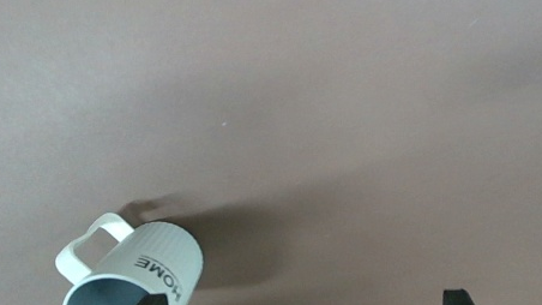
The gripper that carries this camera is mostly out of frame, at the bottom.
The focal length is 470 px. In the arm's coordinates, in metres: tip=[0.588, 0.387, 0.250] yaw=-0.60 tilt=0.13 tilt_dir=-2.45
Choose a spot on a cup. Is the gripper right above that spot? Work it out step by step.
Cup: pixel (157, 258)
Going straight down, the gripper lands at: (335, 128)
Offset right in the image: about -0.141 m
Offset up in the image: about -0.090 m
Image right, in the arm's axes = (cos(yaw), sin(yaw)) = (cos(-0.60), sin(-0.60)) = (0.825, -0.565)
Image up, in the arm's axes = (-sin(yaw), cos(yaw)) = (0.565, 0.825)
Move = offset right * image right + offset up * image up = -0.141 * (0.825, -0.565) + (-0.090) * (0.565, 0.825) = (-0.167, 0.005) m
Goal = tip + move = (0.588, 0.387) + (-0.167, 0.005) = (0.421, 0.392) m
Distance to move = sqrt((-0.167)^2 + 0.005^2) = 0.167 m
Lined up (within 0.02 m)? 0.167 >= 0.02, so no
